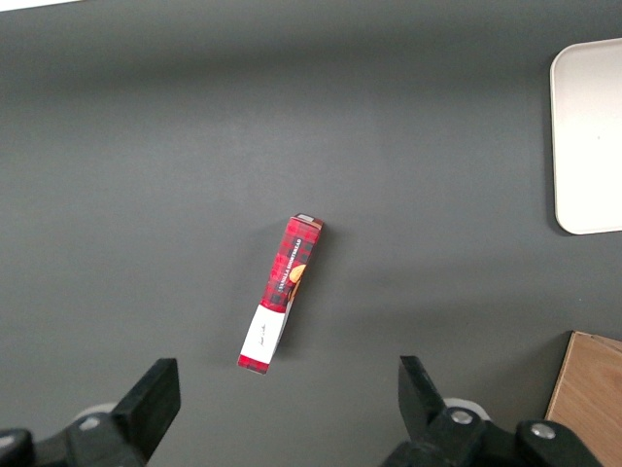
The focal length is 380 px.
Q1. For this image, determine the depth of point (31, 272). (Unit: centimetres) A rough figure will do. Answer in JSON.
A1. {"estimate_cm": 58}

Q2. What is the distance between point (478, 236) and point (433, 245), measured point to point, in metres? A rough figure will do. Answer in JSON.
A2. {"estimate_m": 0.07}

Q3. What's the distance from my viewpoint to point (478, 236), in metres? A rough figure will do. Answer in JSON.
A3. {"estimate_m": 0.55}

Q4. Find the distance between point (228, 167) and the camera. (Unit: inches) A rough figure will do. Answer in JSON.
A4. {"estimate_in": 22}

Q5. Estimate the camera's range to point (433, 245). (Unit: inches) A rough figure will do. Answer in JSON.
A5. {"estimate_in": 22}

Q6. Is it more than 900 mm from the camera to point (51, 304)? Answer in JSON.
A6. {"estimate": false}

